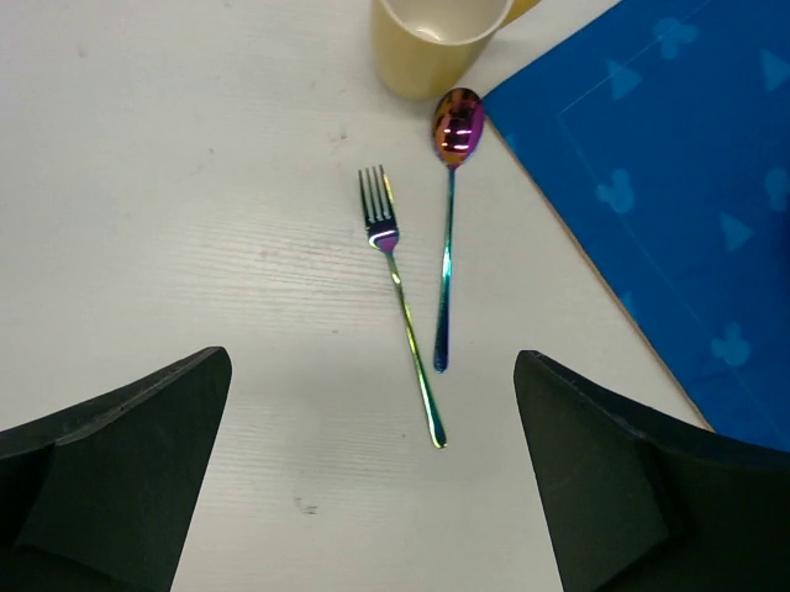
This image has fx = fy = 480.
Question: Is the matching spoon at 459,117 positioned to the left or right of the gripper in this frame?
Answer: right

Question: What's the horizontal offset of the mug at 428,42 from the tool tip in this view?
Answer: right by 26 mm

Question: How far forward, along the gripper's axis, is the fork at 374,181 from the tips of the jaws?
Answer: about 215 mm

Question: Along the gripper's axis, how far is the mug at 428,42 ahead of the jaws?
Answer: about 200 mm

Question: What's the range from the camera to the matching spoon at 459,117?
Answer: about 344 mm

